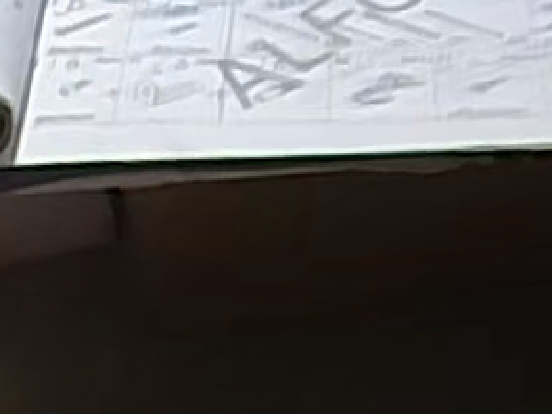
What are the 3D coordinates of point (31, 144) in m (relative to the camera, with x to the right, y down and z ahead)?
(-0.071, -0.018, 0.421)

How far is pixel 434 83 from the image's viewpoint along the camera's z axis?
0.435 metres

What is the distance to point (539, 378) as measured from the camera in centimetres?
48.3

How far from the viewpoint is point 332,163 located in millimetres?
420

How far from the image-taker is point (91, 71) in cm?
44.4

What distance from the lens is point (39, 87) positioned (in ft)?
1.442

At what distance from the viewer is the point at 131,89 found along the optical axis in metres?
0.438

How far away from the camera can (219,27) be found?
46.0 centimetres

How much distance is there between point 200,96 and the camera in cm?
43.4

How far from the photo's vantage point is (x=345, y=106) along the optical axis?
0.430 metres

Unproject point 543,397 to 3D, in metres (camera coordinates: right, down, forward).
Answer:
(0.088, 0.063, 0.480)

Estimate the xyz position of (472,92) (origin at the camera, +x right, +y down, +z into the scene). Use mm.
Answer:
(59, -34, 432)
